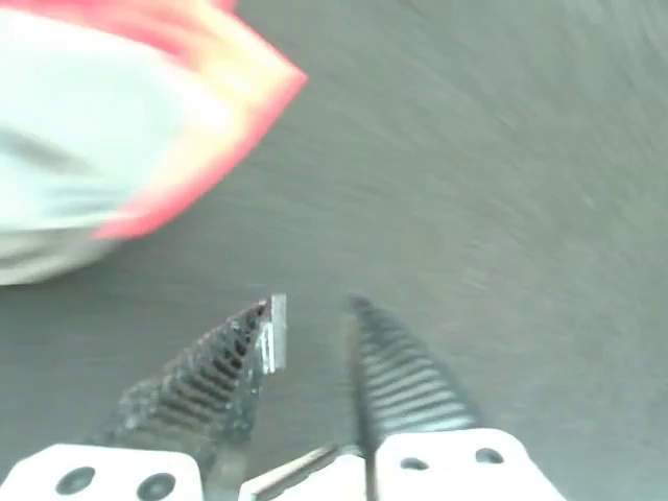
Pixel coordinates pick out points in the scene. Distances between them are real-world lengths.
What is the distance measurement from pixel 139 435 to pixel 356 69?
0.138 meters

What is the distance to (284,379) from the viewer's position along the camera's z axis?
0.651ft

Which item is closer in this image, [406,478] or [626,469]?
[406,478]

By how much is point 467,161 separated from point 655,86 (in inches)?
2.70

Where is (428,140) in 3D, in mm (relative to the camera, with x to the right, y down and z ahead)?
(35, -39, 174)

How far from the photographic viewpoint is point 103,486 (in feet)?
0.225

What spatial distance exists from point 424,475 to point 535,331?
12.9 cm

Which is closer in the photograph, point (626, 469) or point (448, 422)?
point (448, 422)

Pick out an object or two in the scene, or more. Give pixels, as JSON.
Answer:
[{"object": "grey shirt", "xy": [62, 136]}, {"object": "red shirt", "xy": [224, 93]}]

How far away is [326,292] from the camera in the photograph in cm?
18.9

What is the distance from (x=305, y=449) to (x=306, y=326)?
0.183 feet

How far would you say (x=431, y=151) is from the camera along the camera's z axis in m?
0.175

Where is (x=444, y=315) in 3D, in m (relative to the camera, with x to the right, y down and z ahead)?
(0.044, 0.028, 0.186)

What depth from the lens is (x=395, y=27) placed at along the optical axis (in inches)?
6.53

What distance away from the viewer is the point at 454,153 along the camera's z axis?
17.4 centimetres

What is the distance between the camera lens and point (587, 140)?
17.0cm

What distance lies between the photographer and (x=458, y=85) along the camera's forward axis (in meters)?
0.169
